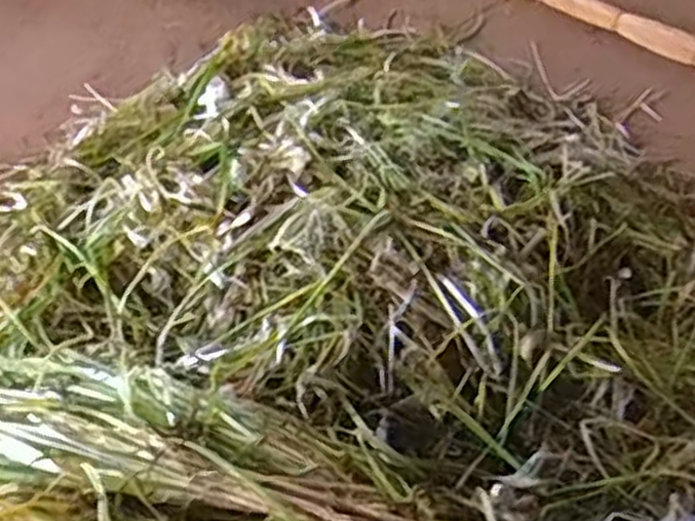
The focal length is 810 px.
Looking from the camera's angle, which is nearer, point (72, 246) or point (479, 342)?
point (479, 342)

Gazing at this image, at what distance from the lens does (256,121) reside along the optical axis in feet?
3.808

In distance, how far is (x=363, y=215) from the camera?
973 millimetres

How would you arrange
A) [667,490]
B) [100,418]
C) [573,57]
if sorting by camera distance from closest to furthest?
[100,418] < [667,490] < [573,57]

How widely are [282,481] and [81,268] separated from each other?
56.9cm

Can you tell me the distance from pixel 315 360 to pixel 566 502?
12.11 inches

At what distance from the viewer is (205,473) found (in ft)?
1.939

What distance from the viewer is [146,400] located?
2.254 feet

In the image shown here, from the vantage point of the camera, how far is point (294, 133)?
43.18 inches

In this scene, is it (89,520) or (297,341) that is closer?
(89,520)

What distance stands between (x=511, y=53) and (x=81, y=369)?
1051mm

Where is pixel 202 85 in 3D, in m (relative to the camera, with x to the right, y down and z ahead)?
(-0.209, -0.254, 1.217)

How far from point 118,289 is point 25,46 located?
821mm

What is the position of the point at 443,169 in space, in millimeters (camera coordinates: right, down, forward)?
(124, -114, 1032)

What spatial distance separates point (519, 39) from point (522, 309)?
30.94 inches

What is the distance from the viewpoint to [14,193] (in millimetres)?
1285

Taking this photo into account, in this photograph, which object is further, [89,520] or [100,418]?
[100,418]

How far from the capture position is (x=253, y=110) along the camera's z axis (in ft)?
3.855

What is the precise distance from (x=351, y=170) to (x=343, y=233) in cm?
11.8

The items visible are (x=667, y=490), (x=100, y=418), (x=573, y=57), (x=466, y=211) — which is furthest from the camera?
(x=573, y=57)

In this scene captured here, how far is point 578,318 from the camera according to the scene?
0.925 m

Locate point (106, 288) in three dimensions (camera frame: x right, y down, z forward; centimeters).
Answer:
(-30.0, 3.7, 103.7)

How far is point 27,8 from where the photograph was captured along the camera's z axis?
5.779ft
